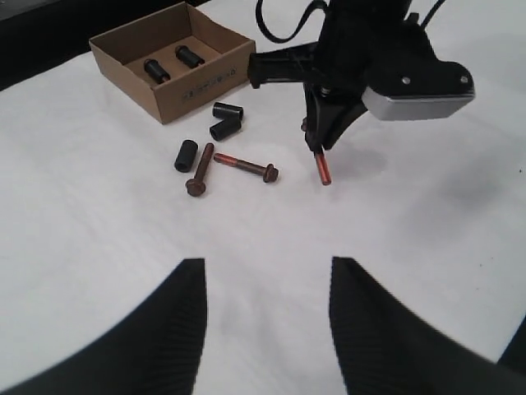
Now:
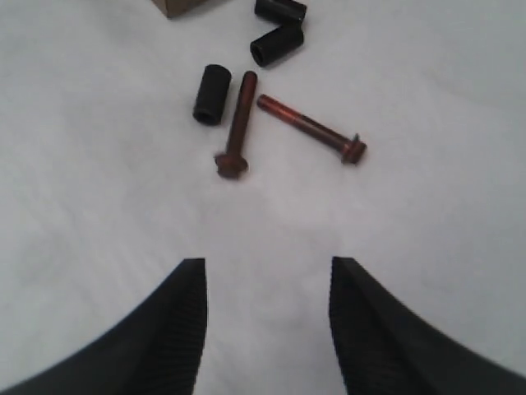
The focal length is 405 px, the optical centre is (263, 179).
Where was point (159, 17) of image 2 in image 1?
[158, 124]
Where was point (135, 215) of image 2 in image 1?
[139, 218]
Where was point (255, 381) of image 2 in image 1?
[209, 299]
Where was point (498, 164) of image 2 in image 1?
[370, 179]
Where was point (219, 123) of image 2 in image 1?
[190, 170]
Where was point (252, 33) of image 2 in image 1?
[211, 126]
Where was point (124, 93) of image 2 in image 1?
[136, 160]
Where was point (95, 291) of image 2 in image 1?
[114, 256]
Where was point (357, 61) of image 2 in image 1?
[276, 135]
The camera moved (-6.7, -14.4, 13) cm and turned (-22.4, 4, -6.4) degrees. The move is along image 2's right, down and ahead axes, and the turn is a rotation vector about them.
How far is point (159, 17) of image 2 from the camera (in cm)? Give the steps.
In image 1: (158, 124)
Lens distortion: small
Without the rotation = (158, 124) rotated by (22.4, -4, 6.4) degrees = (126, -76)
Disparity in y = -76 - 17 = -93 px
Pixels from centre = -76 - 179 = -255 px
Depth = (focal length * move down - pixels from centre * move ahead) / disparity = (405 * (-14.4) - (-255) * 13) / (-93) = (-5832 - (-3315)) / (-93) = -2517 / (-93) = 27.1 cm
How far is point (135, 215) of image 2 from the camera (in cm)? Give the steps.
In image 1: (139, 218)
Lens distortion: small
Without the rotation = (139, 218) rotated by (22.4, -4, 6.4) degrees = (106, 38)
Disparity in y = 38 - 215 = -177 px
Pixels from centre = 38 - 179 = -141 px
Depth = (focal length * move down - pixels from centre * move ahead) / disparity = (405 * (-14.4) - (-141) * 13) / (-177) = (-5832 - (-1833)) / (-177) = -3999 / (-177) = 22.6 cm
